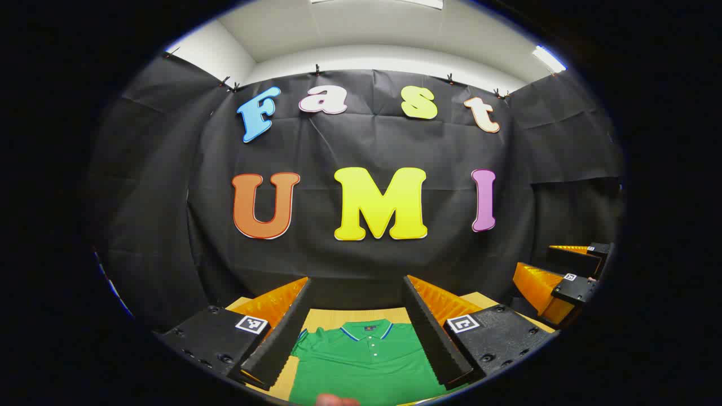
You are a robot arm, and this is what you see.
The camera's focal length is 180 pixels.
<question>What depth does the camera see the wooden table seen at (332, 319) at?</question>
<answer>Looks like 0.518 metres.</answer>
<question>Estimate the distance that separates the point at (374, 220) and the wooden table seen at (332, 319).</question>
<answer>Around 0.440 metres.</answer>
<question>Work out how far the point at (362, 330) is from the camera's viewpoint.</question>
<answer>Approximately 0.450 metres.</answer>
